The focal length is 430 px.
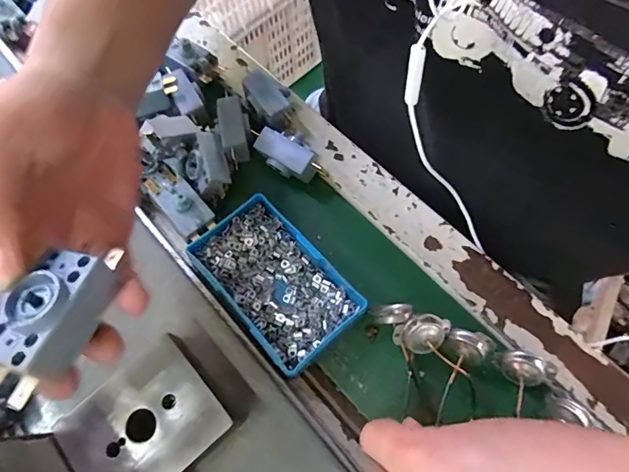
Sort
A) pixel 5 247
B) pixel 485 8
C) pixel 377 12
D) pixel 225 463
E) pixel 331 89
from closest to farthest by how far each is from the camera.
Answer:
pixel 5 247
pixel 485 8
pixel 225 463
pixel 377 12
pixel 331 89

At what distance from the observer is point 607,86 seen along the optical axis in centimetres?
19.7

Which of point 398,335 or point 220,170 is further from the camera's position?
point 220,170

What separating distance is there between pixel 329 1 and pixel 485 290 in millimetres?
239

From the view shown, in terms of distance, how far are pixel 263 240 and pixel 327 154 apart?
94 millimetres

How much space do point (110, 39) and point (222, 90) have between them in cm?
15.6

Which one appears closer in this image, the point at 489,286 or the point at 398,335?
the point at 398,335

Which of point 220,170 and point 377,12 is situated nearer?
point 377,12

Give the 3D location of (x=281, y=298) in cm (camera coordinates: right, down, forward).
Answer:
(-2.4, 4.4, 30.8)

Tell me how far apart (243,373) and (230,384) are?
0.011 metres

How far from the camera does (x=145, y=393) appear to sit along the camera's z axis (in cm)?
23.8

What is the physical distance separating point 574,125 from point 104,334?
0.792 ft

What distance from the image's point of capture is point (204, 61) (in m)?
0.364

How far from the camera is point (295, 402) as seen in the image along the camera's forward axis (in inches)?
10.45

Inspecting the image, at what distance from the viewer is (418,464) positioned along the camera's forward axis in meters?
0.179

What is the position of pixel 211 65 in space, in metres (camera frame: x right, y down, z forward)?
(-0.090, -0.148, 0.371)

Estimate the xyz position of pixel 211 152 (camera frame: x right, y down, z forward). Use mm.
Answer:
(-79, -64, 328)

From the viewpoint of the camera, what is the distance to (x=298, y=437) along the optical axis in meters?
0.254

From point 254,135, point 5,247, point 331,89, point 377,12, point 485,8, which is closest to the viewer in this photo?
point 5,247

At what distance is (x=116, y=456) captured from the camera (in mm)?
227

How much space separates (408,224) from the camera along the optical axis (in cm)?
32.8

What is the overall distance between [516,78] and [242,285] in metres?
0.209

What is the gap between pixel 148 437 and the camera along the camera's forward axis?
230 mm
